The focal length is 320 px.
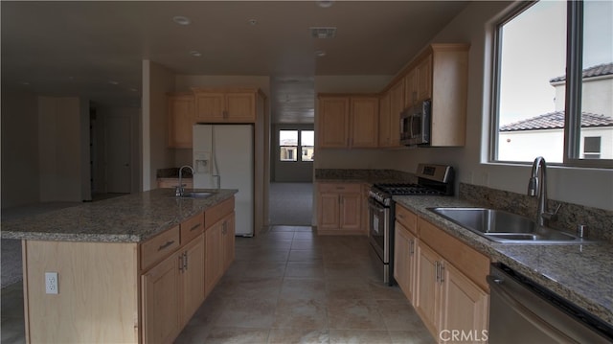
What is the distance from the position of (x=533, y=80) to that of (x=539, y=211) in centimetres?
101

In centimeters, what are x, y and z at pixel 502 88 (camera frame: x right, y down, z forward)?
(154, -65, 251)

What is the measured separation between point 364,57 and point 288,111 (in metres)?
6.00

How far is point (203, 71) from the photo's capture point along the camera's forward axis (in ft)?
17.4

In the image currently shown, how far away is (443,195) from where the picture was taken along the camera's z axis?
304cm

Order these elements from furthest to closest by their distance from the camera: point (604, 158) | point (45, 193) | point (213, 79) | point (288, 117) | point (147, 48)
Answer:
1. point (288, 117)
2. point (45, 193)
3. point (213, 79)
4. point (147, 48)
5. point (604, 158)

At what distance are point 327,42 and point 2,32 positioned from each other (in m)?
3.71

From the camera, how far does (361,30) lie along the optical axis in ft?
11.4

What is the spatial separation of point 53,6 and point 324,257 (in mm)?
3831

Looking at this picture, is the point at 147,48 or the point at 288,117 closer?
the point at 147,48

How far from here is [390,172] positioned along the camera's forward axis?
546cm

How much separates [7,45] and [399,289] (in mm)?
5598

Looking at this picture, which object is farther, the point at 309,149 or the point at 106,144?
the point at 309,149

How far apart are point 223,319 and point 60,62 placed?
4.83 metres

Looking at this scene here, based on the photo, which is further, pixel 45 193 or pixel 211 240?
pixel 45 193

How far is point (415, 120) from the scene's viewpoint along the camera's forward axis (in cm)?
315

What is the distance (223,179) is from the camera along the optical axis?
4.90 m

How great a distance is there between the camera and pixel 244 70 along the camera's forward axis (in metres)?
5.16

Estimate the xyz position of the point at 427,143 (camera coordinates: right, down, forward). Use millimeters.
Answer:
(1119, -265, 2955)

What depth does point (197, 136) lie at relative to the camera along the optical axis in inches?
191

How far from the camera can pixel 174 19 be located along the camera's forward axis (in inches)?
128

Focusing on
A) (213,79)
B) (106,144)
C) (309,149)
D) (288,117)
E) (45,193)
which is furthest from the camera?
(309,149)

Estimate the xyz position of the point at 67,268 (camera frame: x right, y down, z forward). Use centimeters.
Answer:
(-119, 48, 159)
